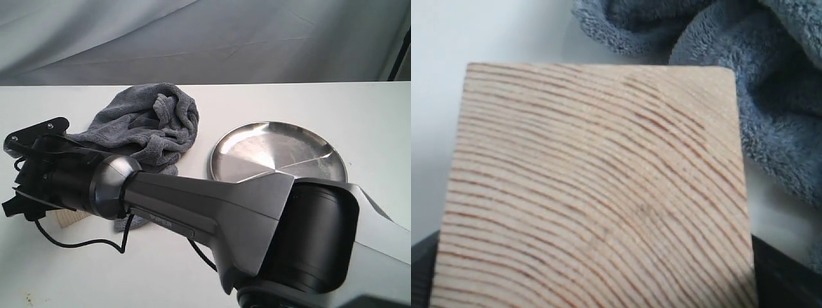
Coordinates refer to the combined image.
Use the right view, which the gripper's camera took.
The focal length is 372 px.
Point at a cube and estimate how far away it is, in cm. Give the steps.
Location: (591, 219)
Edge pixels: (444, 213), (747, 213)
Apparent size = 747 - 444 = 303 px
Real size: about 7.2 cm
Depth = focal length * real size / apparent size = 372 * 7.2 / 303 = 8.8 cm
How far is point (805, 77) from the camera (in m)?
0.15
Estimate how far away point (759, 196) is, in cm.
17.1
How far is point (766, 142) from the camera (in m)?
0.15
